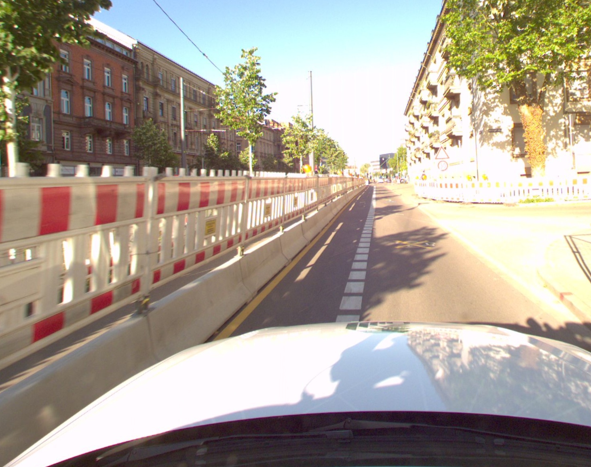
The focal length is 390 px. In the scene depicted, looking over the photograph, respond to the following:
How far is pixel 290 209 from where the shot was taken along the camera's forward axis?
27.0 feet

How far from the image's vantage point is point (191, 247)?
4.09 m

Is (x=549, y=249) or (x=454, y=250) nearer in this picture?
(x=549, y=249)

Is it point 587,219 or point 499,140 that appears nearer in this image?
point 587,219

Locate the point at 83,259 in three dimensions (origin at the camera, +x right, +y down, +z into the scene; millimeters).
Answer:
(-1228, 131, 2717)

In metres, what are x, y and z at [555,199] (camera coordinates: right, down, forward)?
(10.62, -1.23, 14.34)

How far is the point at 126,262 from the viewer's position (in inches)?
123

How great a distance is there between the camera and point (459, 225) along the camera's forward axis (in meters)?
11.1

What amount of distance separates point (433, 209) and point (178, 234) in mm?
14407

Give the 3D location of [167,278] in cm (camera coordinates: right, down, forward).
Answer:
(-104, 36, 375)

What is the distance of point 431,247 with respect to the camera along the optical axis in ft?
26.6

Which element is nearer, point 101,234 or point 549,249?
point 101,234

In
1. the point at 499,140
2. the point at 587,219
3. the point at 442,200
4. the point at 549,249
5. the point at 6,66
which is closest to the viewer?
the point at 6,66

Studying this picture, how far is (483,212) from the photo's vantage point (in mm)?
13707

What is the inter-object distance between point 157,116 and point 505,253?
179 ft

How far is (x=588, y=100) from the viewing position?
19.4 meters

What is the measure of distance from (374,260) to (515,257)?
8.43 feet

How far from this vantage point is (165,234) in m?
3.62

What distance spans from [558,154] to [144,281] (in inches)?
950

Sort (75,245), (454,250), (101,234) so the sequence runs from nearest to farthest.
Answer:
(75,245) → (101,234) → (454,250)

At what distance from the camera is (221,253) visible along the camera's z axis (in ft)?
15.7

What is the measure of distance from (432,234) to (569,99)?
17.6 m

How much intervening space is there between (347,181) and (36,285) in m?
23.8
